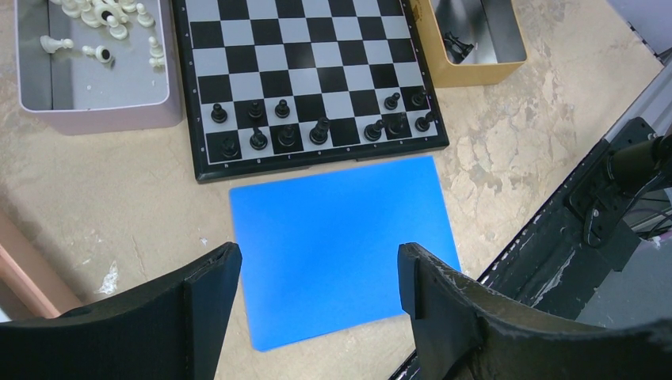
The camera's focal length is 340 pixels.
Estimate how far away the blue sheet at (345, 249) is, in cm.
34.7
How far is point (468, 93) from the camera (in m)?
0.44
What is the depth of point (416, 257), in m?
0.13
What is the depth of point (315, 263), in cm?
34.4
